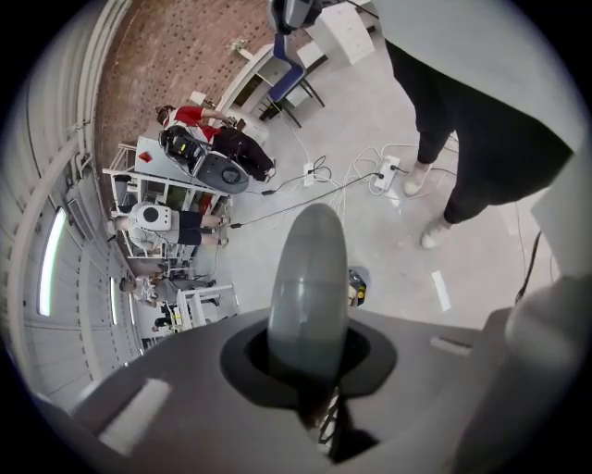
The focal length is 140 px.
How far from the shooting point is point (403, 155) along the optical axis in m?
0.728

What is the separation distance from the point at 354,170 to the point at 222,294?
2655 millimetres

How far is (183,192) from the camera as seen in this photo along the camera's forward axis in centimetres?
191.2

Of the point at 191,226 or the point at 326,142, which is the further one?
the point at 191,226

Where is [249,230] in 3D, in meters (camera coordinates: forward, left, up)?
(1.739, 0.622, 0.052)

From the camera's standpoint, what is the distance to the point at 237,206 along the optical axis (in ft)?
6.547

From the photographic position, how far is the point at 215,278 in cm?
239.4

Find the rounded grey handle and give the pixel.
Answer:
(306,279)

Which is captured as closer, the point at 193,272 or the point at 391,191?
the point at 391,191

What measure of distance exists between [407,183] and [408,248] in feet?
1.301

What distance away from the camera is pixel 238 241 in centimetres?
189.9

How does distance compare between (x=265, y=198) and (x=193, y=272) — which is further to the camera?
(x=193, y=272)

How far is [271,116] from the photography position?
1704mm

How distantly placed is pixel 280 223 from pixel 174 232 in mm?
1381

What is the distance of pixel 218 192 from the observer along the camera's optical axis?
6.640 feet

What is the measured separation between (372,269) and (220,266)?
7.750 feet

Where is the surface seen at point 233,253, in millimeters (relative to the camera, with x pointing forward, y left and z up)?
(1974, 961, -273)

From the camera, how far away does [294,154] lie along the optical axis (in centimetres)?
134.0
